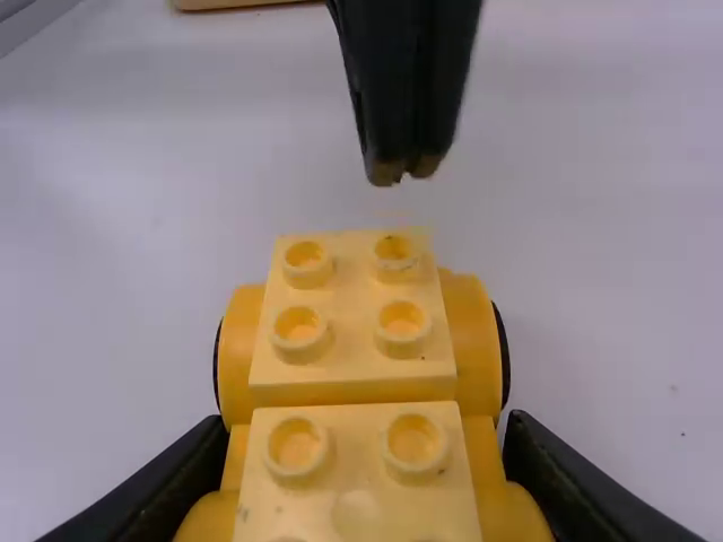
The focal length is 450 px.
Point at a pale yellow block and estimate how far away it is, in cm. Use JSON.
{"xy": [324, 480], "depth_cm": 6.0}
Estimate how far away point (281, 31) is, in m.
0.30
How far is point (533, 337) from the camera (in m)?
0.12
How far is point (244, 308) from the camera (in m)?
0.09
